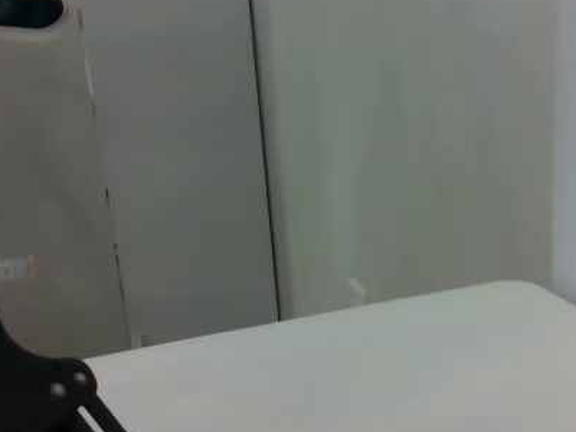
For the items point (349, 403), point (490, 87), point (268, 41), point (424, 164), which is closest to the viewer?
point (349, 403)

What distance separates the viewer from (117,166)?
2.443 meters

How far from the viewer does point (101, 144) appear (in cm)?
241.5

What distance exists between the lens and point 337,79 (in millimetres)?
1875

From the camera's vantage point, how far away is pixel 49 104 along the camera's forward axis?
234.8 centimetres

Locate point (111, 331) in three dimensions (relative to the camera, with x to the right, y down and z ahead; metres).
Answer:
(-0.513, 0.338, 2.575)

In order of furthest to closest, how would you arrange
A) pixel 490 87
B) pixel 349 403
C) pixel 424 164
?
pixel 424 164 > pixel 490 87 > pixel 349 403

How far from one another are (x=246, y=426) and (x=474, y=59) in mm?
883

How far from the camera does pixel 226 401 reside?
612 millimetres

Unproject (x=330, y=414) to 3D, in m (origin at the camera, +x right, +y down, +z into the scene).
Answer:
(0.029, 0.133, 0.587)

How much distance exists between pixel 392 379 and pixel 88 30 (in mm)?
1894

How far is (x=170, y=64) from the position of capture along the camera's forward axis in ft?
7.876

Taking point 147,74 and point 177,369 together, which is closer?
point 177,369

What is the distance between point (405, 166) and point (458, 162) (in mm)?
212

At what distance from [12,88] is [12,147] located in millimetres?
157

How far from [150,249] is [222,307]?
0.945 feet

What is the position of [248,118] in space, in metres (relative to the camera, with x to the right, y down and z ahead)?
(-0.113, -0.279, 2.500)

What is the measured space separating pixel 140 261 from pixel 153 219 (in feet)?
0.425

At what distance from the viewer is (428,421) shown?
57.2 centimetres

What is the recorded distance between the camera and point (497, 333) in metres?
0.697

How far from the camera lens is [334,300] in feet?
7.050

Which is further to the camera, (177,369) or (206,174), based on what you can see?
(206,174)

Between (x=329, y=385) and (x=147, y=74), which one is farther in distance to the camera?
(x=147, y=74)
